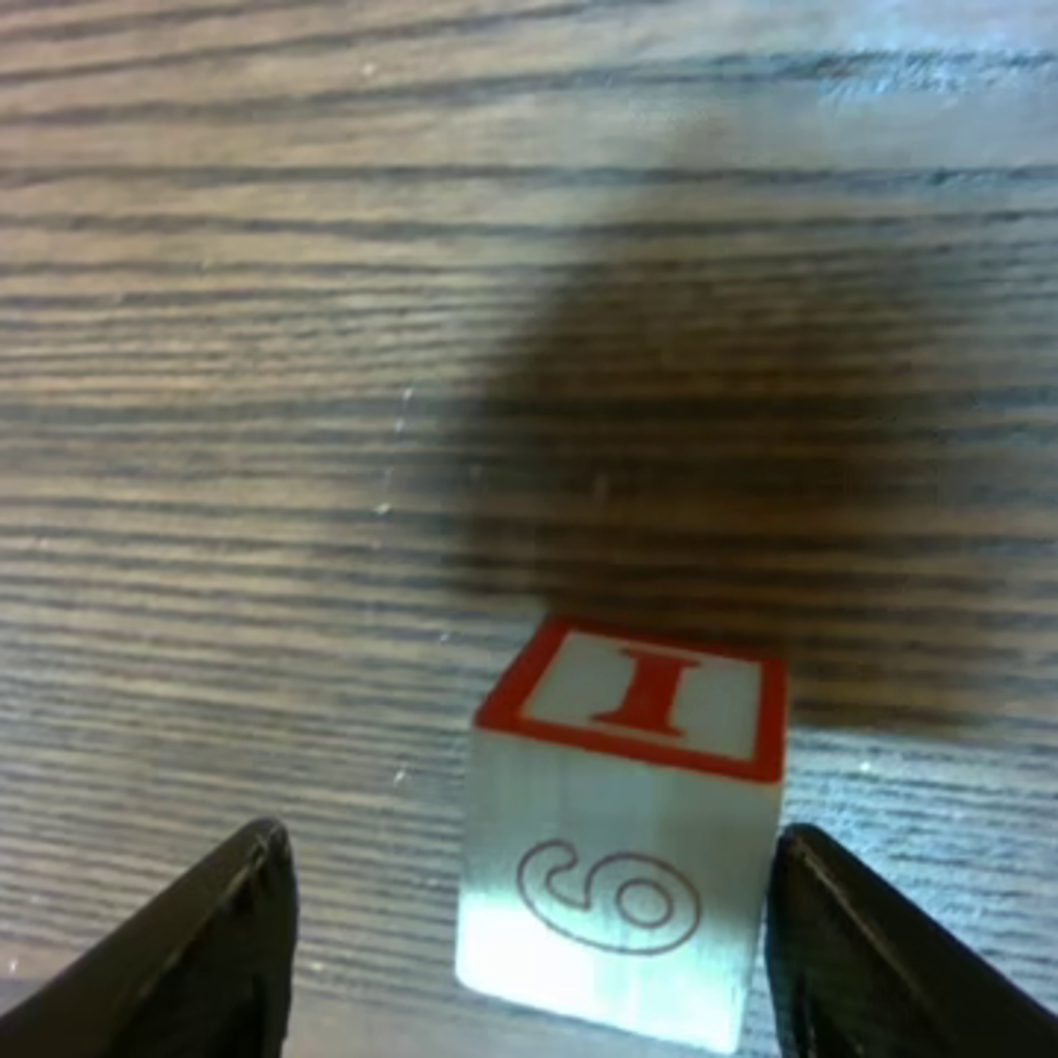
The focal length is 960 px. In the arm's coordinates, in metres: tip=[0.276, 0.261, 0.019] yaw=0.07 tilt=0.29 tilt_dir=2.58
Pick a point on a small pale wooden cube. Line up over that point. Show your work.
Small pale wooden cube: at (630, 721)
Going straight down, the gripper lands at: (524, 875)
Gap right in the picture ≈ 0.009 m
Gap up in the picture ≈ 0.014 m
Picture right, in the arm's axes = (cos(yaw), sin(yaw)) = (cos(0.07), sin(0.07)) = (0.998, 0.070)
Picture up, in the arm's axes = (-sin(yaw), cos(yaw)) = (-0.070, 0.998)
Move = gap right · picture right + gap up · picture up = 0.009 · (0.998, 0.070) + 0.014 · (-0.070, 0.998) = (0.008, 0.015) m
New position = tip + move = (0.276, 0.261) + (0.008, 0.015) = (0.284, 0.276) m
Distance to move = √(0.008² + 0.015²) = 0.017 m
Lined up before moving (within 0.02 m)? 0.017 < 0.02, so yes
